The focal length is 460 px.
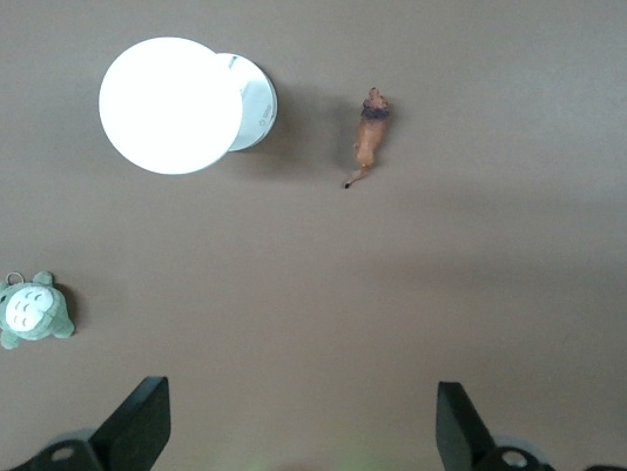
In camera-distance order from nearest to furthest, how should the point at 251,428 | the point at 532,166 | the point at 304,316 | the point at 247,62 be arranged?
the point at 247,62, the point at 532,166, the point at 304,316, the point at 251,428

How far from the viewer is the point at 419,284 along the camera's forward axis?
2.107 ft

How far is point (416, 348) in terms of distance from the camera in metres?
0.664

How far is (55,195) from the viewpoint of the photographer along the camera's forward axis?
643mm

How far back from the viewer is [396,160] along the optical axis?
1.988 feet

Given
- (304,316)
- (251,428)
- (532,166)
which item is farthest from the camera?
(251,428)

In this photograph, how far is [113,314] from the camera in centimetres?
68.0

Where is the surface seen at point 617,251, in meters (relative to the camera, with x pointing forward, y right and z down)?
(0.616, 0.425, 0.023)

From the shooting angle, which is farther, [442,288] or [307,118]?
[442,288]

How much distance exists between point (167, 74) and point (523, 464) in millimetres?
376

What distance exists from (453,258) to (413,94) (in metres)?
0.231

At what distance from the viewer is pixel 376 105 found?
0.530m

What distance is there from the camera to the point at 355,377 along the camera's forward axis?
68.1cm

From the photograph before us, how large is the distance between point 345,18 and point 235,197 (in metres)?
0.273

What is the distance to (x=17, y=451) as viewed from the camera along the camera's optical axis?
74.3 cm

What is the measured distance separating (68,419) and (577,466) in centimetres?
80.3

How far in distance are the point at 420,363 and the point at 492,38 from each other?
0.458 meters

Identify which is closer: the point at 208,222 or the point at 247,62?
the point at 247,62

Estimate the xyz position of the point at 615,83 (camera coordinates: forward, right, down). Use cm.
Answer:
(56.7, 39.1, -19.6)

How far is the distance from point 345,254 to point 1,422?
0.607 meters

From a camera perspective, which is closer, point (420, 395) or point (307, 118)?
point (307, 118)

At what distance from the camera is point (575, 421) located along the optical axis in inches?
26.59

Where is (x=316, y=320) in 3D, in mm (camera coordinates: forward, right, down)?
(664, 5, 123)
